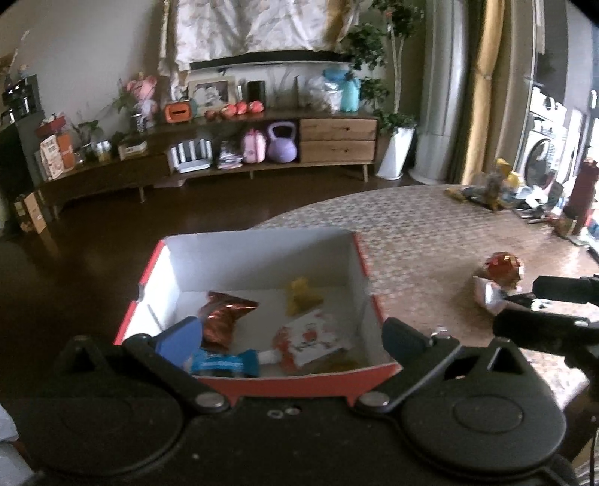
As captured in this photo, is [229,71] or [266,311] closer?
[266,311]

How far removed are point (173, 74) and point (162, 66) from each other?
10.0 centimetres

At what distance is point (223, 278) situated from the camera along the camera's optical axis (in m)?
0.413

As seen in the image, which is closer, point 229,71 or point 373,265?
point 373,265

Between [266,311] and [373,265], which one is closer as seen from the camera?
[266,311]

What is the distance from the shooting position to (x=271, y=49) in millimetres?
1341

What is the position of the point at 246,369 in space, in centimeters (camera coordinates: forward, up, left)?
(30.4, -13.3, 5.5)

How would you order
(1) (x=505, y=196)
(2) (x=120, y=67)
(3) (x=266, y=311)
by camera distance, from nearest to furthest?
(3) (x=266, y=311)
(1) (x=505, y=196)
(2) (x=120, y=67)

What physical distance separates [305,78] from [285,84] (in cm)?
14.9

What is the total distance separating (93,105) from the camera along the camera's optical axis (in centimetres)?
142.3

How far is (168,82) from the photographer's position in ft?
4.528

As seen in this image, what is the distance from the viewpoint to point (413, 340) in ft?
0.316

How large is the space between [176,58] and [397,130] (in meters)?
1.439

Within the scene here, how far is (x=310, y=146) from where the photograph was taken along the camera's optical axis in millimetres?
1617

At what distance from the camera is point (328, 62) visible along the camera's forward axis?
148.0 cm

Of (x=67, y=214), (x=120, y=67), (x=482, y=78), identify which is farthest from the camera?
(x=67, y=214)

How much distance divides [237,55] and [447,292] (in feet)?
5.797

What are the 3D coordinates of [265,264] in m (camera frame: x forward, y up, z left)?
(0.402, -0.013, 0.040)

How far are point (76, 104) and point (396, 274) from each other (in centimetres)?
232.7

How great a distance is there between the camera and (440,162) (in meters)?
1.681

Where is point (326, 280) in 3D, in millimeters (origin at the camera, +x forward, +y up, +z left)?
(421, -38, -50)

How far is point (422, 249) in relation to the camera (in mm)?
506

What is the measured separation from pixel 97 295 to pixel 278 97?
5.365ft
